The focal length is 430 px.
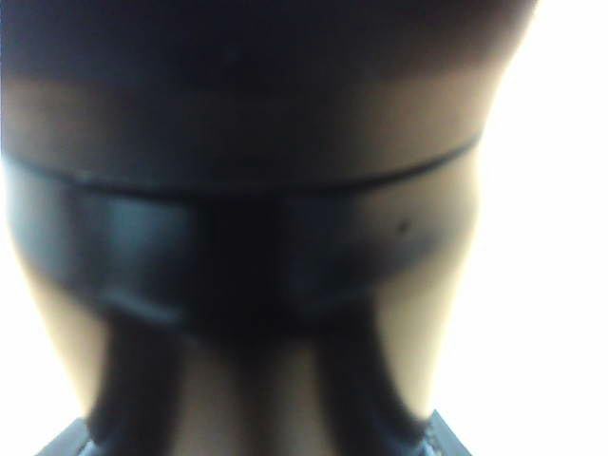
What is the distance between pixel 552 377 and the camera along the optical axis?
0.225 metres

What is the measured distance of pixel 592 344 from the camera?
24.4 centimetres

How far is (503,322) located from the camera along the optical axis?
0.847 ft

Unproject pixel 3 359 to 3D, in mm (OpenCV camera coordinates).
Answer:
(-165, 72, 233)

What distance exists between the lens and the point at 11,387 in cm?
21.8

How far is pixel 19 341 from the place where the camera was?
24.3 cm

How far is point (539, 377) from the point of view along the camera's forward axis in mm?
225

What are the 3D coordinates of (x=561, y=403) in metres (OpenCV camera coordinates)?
(0.124, 0.087, 0.213)

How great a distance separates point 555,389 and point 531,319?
0.049 m

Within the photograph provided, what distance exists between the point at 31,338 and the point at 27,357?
0.014 m

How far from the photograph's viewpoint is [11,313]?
0.860 feet

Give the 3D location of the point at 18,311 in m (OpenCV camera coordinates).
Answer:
(-0.177, 0.051, 0.264)

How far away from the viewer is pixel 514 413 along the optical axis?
20.8 cm

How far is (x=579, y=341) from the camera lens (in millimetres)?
246
